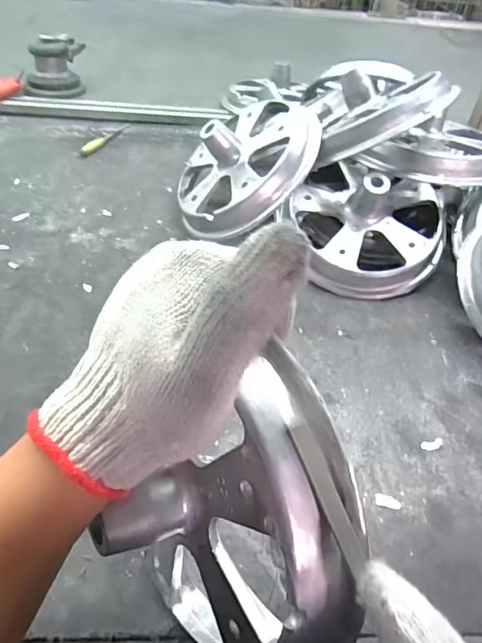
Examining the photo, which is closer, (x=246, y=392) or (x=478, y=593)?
(x=246, y=392)

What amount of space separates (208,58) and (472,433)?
112.0 centimetres

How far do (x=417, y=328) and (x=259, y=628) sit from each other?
38.9 cm

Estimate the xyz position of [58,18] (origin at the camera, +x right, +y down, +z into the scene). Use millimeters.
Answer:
(-477, -789, 1257)

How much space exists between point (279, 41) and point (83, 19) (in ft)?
1.722

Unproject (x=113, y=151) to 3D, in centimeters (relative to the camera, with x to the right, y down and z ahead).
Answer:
(-20.8, -27.9, 79.0)

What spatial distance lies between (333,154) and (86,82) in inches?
24.92

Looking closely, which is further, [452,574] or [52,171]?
[52,171]

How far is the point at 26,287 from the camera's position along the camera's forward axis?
551 millimetres

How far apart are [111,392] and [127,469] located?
1.45 inches

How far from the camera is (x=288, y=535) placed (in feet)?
0.667

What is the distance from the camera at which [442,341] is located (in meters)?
0.535

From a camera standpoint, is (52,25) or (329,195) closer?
(329,195)

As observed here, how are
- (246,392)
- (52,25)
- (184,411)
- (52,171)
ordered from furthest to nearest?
(52,25), (52,171), (246,392), (184,411)

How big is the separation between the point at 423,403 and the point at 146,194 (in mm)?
474

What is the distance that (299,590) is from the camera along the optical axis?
0.207m

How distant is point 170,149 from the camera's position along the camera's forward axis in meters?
0.802

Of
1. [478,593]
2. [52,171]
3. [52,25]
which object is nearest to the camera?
[478,593]

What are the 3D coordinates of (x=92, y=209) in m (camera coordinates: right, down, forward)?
(-0.207, -0.156, 0.670)

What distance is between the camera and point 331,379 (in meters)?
0.488

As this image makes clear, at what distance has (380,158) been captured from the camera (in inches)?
23.43

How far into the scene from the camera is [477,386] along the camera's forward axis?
493mm

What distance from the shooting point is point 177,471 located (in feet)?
0.870
